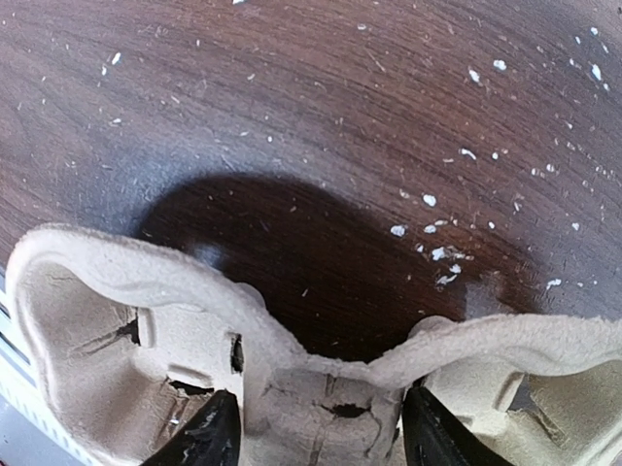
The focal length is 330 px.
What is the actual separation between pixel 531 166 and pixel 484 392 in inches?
3.30

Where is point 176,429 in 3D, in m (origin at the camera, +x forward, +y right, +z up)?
(0.103, -0.054, -0.077)

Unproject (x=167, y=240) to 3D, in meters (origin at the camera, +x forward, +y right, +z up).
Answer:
(0.108, -0.052, -0.003)

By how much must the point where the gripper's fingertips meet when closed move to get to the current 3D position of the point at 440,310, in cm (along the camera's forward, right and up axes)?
(1.0, 4.0, 2.8)

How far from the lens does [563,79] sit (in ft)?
0.255

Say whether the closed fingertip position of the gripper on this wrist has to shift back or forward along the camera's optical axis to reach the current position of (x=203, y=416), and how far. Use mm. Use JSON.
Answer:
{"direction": "back", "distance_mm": 18}

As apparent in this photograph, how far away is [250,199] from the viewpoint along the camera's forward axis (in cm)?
10.0

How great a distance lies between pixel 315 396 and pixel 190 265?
0.041m

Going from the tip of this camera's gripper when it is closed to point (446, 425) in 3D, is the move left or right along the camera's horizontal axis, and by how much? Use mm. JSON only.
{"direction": "right", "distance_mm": 30}

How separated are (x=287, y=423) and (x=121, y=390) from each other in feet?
0.268

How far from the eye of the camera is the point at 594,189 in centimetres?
8.5

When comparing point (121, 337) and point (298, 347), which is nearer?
point (298, 347)

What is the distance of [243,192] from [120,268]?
0.152 ft

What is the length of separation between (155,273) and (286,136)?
5.4cm

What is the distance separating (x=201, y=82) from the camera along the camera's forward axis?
3.66 inches

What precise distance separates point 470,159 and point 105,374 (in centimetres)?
15.1

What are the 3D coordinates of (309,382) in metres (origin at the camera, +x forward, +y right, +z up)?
(0.070, -0.001, -0.035)

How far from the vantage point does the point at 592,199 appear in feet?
0.280

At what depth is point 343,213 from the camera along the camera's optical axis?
0.098 metres

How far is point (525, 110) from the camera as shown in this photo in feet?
0.272

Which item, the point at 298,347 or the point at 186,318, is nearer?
the point at 298,347

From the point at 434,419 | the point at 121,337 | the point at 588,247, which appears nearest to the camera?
the point at 434,419

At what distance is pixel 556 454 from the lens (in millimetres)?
75

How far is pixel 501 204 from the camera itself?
91mm

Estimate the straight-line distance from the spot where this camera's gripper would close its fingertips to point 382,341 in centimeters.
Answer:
3.1

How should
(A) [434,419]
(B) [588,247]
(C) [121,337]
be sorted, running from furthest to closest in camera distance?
(C) [121,337] > (B) [588,247] > (A) [434,419]
